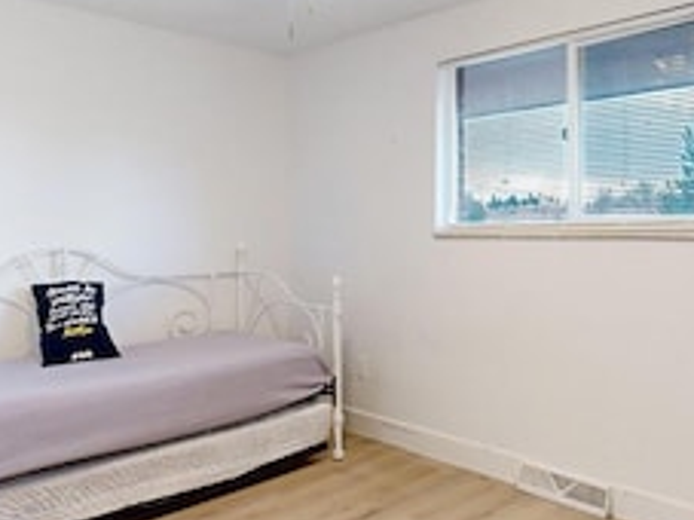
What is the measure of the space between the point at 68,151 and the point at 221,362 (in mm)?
1358

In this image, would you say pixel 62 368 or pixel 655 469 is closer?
pixel 655 469

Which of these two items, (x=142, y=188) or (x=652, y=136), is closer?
(x=652, y=136)

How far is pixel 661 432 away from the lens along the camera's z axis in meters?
2.52

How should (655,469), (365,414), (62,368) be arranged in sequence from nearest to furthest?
(655,469) < (62,368) < (365,414)

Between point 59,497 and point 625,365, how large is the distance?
2114 mm

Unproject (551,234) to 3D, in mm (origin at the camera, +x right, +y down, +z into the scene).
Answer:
(898, -114, 2896)

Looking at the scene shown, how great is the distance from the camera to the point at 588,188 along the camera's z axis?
9.41 ft

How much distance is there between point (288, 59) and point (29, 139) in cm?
152

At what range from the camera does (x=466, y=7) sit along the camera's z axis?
3222mm

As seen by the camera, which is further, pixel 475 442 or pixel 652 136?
pixel 475 442

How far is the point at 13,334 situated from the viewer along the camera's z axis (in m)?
3.57

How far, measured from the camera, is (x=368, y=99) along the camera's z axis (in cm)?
381

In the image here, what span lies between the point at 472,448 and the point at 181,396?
4.31ft

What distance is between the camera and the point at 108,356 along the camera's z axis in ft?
11.1

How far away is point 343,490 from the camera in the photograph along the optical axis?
10.3 feet

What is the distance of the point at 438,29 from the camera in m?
3.38

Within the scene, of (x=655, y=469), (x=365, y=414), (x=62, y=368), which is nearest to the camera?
(x=655, y=469)

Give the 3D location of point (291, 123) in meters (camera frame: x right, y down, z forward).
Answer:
(-0.29, -0.84, 4.36)

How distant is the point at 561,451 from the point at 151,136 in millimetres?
2620

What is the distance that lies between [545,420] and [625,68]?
4.99 ft

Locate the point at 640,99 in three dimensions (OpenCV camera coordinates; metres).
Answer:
(1.20, -0.65, 2.66)

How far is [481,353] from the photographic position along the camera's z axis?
324 centimetres
